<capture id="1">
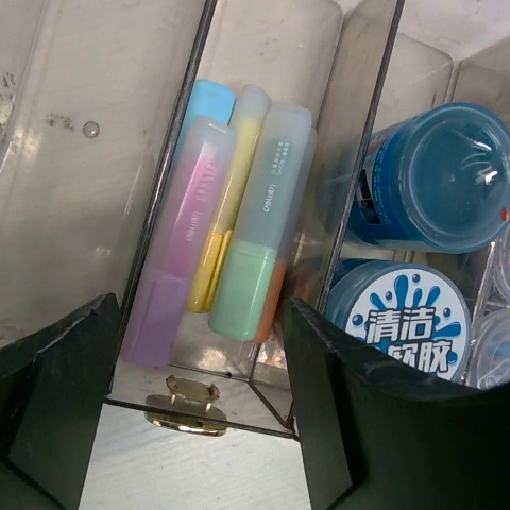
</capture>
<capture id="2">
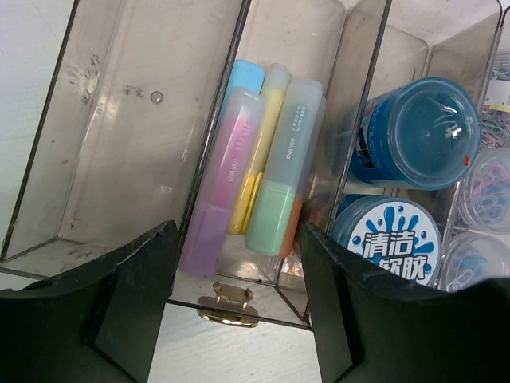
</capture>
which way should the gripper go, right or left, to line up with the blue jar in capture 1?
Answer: right
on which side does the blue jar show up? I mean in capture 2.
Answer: right
